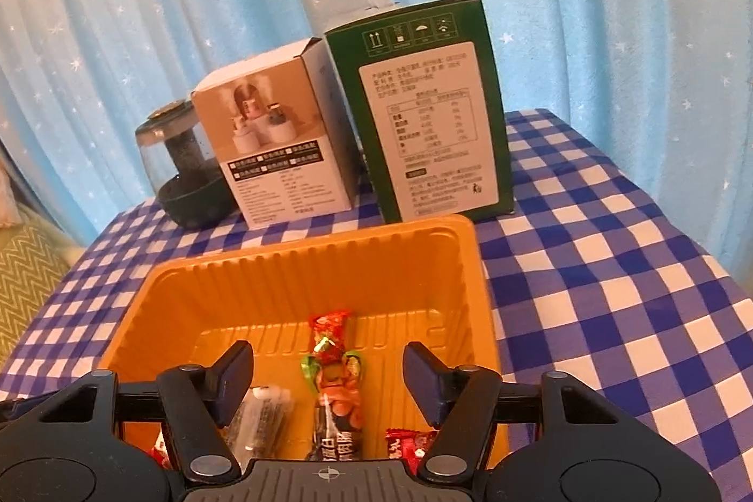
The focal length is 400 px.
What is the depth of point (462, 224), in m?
0.26
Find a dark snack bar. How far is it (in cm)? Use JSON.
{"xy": [337, 435], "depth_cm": 22.1}
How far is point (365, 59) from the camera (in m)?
0.28
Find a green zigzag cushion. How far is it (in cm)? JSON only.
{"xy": [7, 285], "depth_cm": 94.1}
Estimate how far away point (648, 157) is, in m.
0.53
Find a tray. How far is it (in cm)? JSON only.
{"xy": [308, 258], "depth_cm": 30.0}
